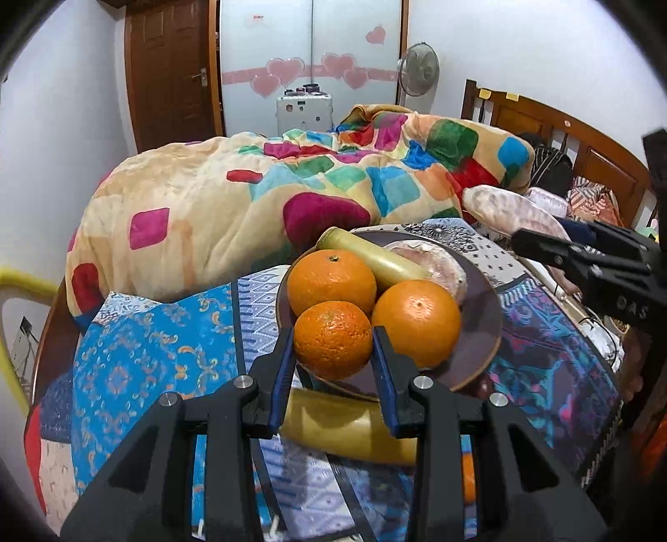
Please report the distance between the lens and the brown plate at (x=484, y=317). approx. 19.0 cm
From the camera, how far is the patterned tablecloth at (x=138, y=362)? approx. 16.6 cm
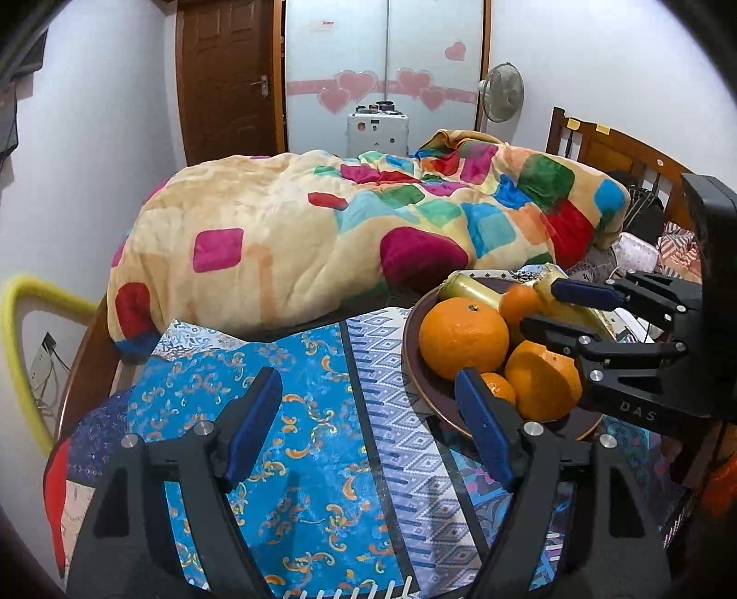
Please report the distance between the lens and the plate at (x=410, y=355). approx. 20.9 cm
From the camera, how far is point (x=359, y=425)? approx. 18.3 cm
